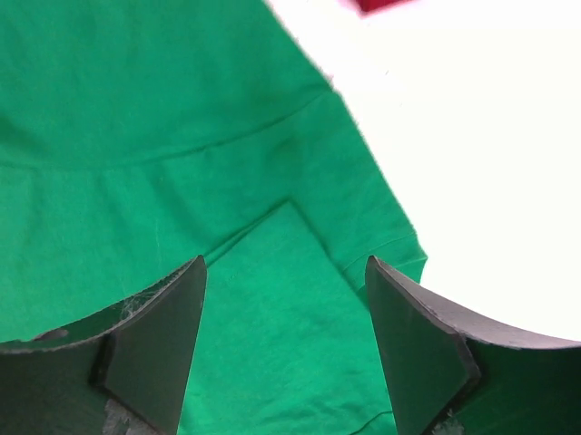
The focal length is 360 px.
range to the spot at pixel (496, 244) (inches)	10
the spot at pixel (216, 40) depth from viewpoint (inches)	8
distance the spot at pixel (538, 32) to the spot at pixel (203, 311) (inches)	11
